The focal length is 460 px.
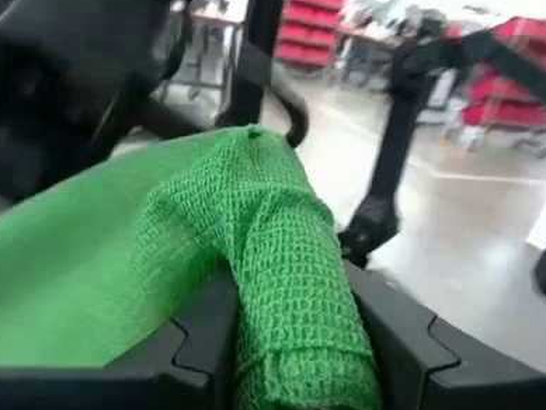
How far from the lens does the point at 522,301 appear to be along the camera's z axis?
2458 mm

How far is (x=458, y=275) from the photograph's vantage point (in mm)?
2568

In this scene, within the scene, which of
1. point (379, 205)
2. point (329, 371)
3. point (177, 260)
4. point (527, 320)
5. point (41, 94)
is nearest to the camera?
point (329, 371)

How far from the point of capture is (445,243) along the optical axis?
2.89m

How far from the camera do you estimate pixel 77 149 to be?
0.19 metres

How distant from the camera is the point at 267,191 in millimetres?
105

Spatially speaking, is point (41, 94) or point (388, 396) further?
point (41, 94)

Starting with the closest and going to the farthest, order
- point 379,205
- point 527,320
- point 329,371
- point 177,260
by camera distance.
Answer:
point 329,371 < point 177,260 < point 379,205 < point 527,320

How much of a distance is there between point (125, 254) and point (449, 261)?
2.81 m

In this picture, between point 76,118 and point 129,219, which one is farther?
point 76,118

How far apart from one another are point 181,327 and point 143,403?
36 mm

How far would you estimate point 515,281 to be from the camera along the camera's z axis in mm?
2627

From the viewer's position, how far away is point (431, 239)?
2893 mm

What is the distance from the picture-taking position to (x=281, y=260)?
0.09m

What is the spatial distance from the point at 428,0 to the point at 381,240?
4.67 m

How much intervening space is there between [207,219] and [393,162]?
64.6 centimetres

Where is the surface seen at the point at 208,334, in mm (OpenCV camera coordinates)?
(-10, 19, 67)

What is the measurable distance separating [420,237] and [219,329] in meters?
2.96

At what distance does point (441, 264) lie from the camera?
264.4cm

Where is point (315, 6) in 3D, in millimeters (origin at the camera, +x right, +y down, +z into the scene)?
(435, -2087, 4790)

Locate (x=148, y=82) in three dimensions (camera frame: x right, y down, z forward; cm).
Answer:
(-5.3, -5.2, 18.9)

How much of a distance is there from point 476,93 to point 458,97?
17.2 centimetres

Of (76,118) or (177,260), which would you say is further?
(76,118)
